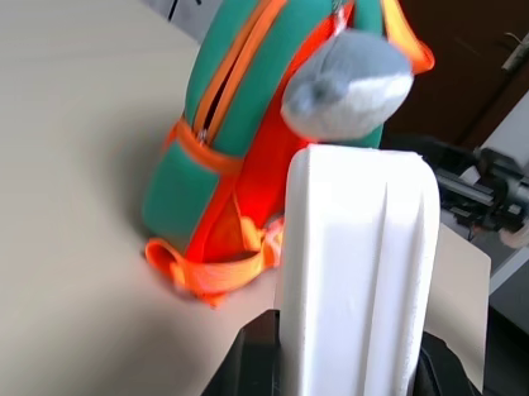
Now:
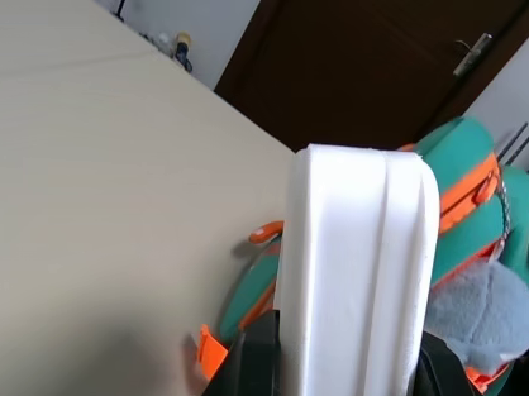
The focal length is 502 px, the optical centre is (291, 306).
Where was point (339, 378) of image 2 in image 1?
moved
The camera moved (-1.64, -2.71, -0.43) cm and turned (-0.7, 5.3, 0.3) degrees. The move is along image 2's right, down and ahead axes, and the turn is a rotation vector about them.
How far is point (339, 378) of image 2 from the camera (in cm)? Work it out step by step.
Same point in image 1: it moved, so can't triangulate
Depth by eye ~ 10.4 cm
